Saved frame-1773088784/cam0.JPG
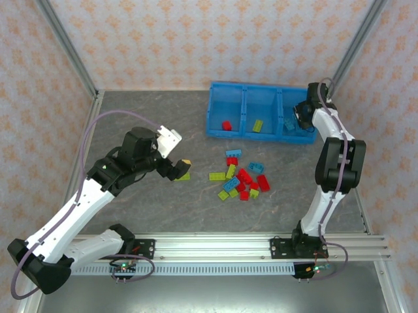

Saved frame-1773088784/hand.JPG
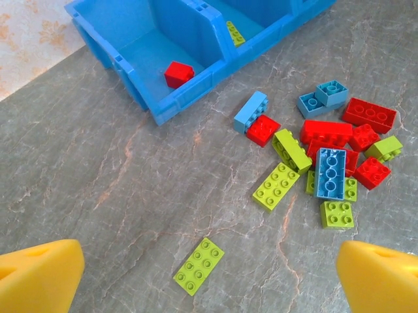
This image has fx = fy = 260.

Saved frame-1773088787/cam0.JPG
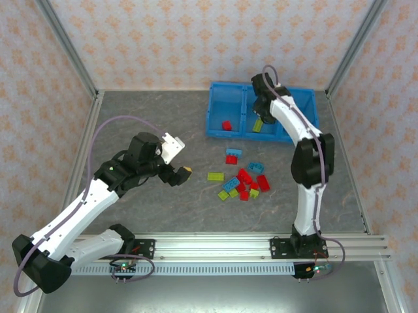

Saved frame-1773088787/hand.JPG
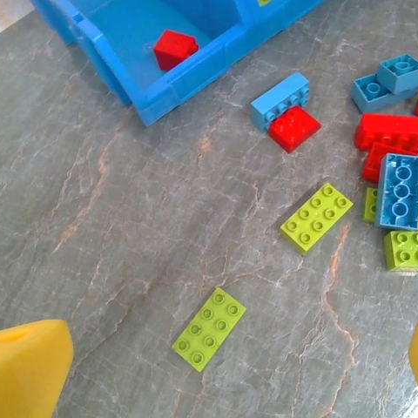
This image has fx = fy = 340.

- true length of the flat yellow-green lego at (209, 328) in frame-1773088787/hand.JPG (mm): 64
